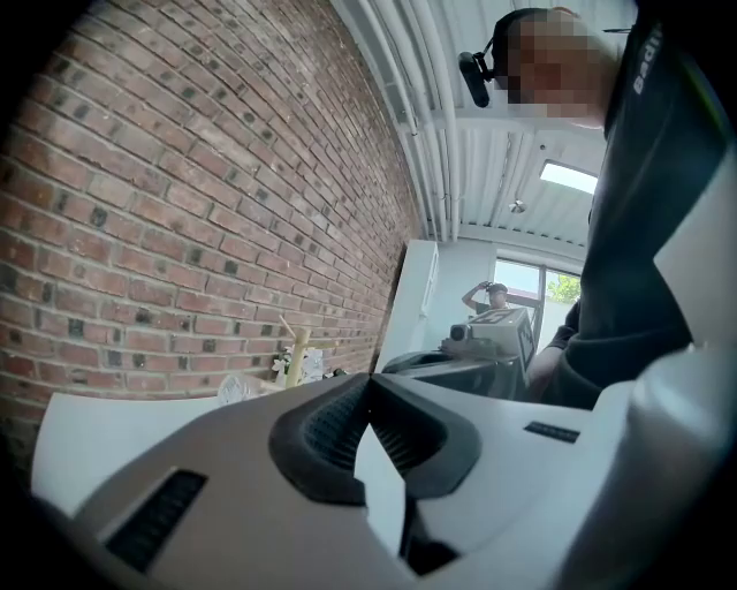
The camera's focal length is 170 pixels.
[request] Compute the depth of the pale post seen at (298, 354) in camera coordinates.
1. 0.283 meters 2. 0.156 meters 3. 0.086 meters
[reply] 1
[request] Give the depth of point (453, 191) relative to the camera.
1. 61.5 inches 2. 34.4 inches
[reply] 1
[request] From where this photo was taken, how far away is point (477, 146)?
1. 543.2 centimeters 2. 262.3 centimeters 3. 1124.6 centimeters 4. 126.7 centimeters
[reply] 4
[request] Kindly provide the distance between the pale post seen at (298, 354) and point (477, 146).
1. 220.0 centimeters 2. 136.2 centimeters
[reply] 1
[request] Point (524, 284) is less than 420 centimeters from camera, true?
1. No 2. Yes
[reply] 2
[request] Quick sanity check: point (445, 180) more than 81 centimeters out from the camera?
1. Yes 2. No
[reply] 1
